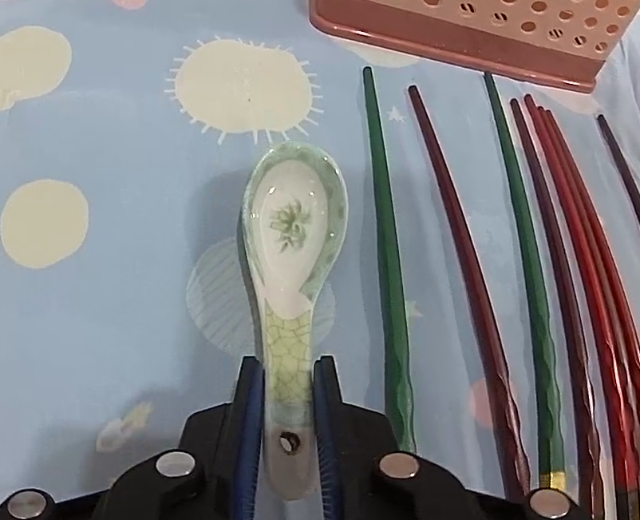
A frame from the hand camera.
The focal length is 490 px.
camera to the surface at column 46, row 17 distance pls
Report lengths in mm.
200
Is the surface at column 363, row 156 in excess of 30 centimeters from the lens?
no
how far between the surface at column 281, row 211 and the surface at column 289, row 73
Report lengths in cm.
8.3
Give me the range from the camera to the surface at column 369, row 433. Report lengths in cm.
9.0
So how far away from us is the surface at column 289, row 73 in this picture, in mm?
210
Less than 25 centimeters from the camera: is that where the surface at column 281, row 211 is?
yes
